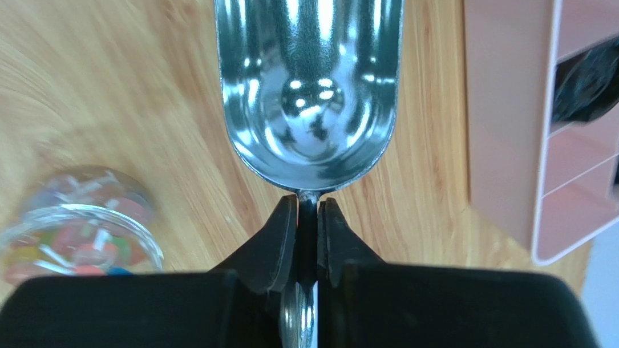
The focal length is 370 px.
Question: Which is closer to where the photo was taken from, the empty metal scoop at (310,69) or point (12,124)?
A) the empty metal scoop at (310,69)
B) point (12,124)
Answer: A

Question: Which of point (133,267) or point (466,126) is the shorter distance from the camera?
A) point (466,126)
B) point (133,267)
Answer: B

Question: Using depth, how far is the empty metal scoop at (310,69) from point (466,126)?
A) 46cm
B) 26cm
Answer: B

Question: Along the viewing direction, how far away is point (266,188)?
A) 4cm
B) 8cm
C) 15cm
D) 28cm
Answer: D

